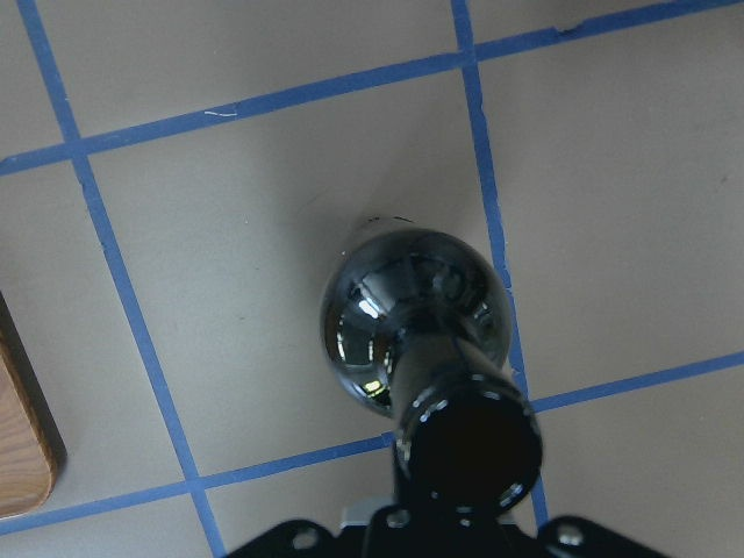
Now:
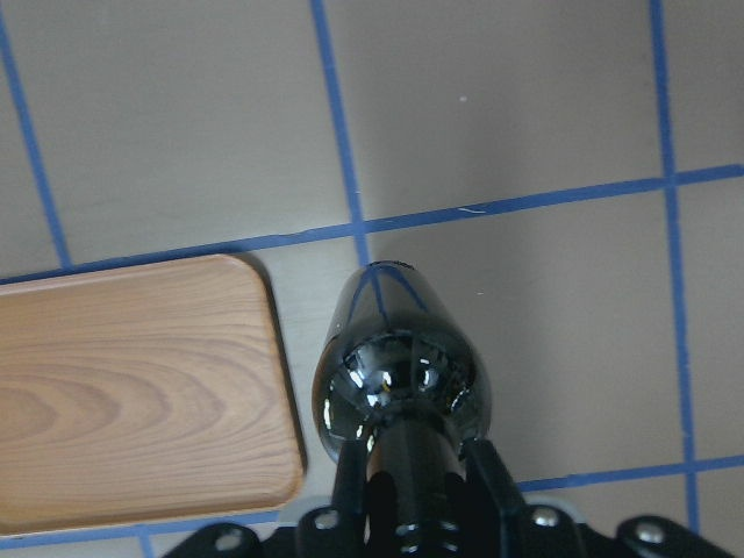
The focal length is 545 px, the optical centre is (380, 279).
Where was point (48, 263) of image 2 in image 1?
out of view
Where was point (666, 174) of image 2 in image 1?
[464, 48]
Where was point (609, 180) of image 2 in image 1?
[392, 61]
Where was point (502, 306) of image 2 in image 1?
[280, 236]
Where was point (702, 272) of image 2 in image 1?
[523, 173]
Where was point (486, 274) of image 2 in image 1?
[253, 197]
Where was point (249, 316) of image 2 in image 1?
out of view
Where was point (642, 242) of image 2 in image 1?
[444, 140]
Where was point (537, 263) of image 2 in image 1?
[316, 177]
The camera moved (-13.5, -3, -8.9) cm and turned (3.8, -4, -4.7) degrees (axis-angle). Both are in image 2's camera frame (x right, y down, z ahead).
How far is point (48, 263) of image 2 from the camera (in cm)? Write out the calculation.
Same point in image 1: out of view, so can't triangulate
Depth ≈ 44.3 cm
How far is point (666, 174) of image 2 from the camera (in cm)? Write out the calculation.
Same point in image 1: (464, 48)
Lens distortion: small
With the camera's turn undone = (464, 48) rotated by (-3.8, 4, 4.7) degrees = (518, 96)
Parallax in x = 518 - 666 = -148 px
Pixels from centre = 518 - 380 = 138 px
Depth = (focal length × move right - pixels from centre × move ahead) / parallax = (545 × (-13.5) - 138 × (-8.9)) / (-148) = (-7357.5 - (-1228.2)) / (-148) = -6129.3 / (-148) = 41.4 cm
